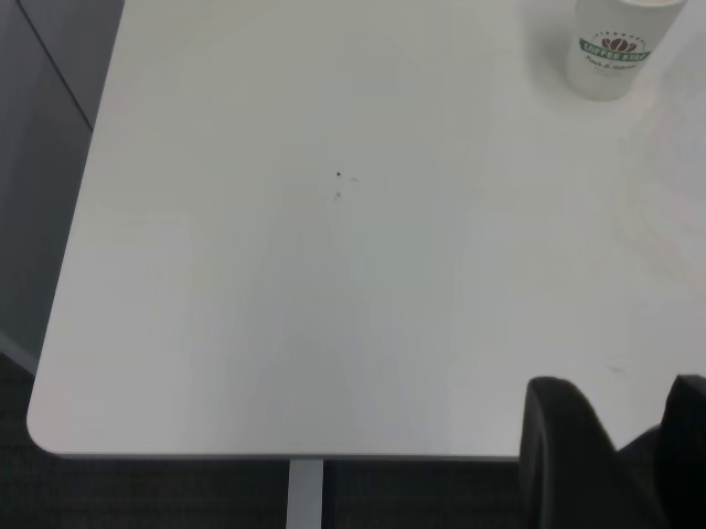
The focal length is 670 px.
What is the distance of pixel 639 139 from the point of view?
1.942 feet

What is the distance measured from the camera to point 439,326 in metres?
0.518

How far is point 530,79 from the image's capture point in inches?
24.58

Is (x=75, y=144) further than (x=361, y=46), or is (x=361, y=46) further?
(x=75, y=144)

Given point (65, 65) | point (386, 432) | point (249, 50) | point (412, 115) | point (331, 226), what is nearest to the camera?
point (386, 432)

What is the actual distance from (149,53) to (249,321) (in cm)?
30.2

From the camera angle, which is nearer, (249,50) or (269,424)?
(269,424)

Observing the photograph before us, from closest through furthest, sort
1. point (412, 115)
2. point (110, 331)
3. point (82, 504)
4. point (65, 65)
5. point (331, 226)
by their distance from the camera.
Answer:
point (110, 331) → point (331, 226) → point (412, 115) → point (65, 65) → point (82, 504)

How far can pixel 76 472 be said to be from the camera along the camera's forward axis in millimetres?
1336

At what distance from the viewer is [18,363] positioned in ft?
2.961

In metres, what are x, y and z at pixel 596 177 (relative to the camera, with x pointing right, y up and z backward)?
(0.199, 0.080, -0.575)

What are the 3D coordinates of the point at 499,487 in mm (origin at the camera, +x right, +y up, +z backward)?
(263, -410, -1291)

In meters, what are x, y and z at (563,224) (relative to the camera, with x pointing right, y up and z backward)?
(0.166, 0.040, -0.555)

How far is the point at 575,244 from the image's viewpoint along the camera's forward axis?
1.795 ft

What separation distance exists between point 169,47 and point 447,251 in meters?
0.340

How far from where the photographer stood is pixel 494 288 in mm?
531

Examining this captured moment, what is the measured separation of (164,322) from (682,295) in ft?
1.309

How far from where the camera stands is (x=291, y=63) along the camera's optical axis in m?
0.641

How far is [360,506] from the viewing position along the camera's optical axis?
1283 mm

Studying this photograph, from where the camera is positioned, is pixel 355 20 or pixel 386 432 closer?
pixel 386 432

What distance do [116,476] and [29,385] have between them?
0.284m

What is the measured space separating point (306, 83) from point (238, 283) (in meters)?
0.212

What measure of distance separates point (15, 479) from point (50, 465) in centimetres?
6.8
